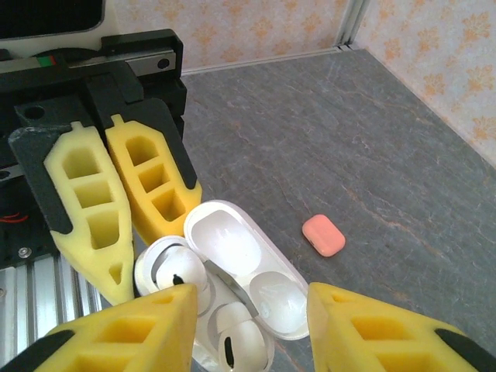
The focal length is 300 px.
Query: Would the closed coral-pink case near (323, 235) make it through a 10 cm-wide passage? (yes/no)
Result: Yes
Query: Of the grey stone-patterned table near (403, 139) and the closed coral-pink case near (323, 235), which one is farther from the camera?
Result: grey stone-patterned table
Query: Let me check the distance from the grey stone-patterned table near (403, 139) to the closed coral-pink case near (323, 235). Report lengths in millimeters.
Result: 303
